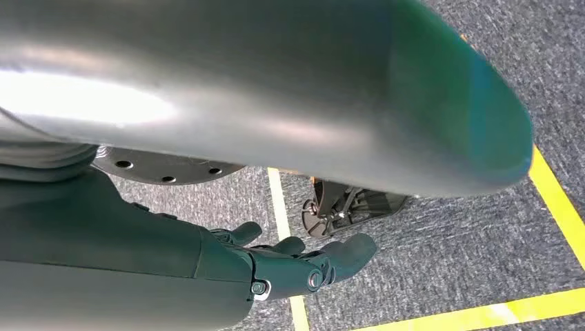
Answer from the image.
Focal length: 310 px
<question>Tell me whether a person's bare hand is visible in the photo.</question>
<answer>No, there is no bare human hand in view.</answer>
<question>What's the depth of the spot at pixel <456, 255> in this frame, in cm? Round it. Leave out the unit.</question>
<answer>63</answer>
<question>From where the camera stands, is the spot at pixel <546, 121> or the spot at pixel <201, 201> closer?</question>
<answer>spot at pixel <546, 121></answer>
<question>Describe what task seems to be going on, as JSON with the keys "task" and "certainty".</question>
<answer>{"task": "No clear task is visible; a robotic hand is held above a carpeted floor marked with yellow tape, without obviously handling anything", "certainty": "low"}</answer>
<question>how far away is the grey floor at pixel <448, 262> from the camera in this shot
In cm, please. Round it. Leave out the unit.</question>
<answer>63</answer>
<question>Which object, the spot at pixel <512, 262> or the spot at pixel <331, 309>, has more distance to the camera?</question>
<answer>spot at pixel <331, 309></answer>
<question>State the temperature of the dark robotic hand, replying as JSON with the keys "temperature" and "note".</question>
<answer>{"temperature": null, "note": "The photo can't show how warm or cold the hand is, so I can't tell."}</answer>
